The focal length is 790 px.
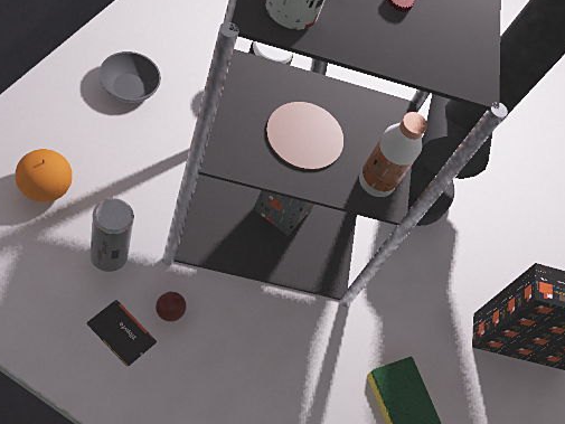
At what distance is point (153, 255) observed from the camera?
120.3 cm

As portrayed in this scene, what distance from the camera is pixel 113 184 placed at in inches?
48.95

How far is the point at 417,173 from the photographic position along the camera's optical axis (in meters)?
1.263

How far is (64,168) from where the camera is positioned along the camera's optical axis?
116.7cm

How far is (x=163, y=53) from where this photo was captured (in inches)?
54.36

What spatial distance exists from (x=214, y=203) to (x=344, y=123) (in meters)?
0.294

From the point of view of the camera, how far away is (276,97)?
3.463ft

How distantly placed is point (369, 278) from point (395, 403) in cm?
18.9

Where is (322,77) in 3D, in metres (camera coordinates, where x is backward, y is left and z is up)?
(-1.090, -0.055, 0.185)

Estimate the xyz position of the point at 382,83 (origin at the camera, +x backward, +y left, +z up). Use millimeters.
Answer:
(-1465, -185, 240)

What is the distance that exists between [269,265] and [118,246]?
0.797 feet

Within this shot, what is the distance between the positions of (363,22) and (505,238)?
27.24 inches

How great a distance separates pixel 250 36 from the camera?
753mm

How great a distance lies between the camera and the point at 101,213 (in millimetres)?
1069

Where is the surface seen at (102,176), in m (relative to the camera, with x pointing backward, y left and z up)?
(-1.245, 0.276, 0.055)

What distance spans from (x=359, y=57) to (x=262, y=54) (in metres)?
0.500

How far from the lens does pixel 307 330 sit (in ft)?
3.945
